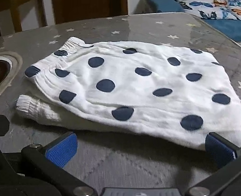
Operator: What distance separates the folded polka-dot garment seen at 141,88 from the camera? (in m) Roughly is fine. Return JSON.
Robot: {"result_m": 0.20}
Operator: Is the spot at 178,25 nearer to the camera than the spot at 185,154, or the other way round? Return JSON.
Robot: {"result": "spot at 185,154"}
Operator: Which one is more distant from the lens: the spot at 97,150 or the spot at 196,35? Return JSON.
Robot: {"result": "spot at 196,35"}
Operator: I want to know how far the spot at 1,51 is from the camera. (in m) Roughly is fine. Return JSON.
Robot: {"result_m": 0.43}
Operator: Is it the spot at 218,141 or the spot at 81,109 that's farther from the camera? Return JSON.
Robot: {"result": "spot at 81,109"}
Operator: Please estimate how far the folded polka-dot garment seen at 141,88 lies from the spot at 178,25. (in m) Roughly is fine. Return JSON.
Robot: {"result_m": 0.34}
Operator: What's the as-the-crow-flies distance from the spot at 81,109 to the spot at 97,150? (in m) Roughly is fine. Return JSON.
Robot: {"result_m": 0.04}
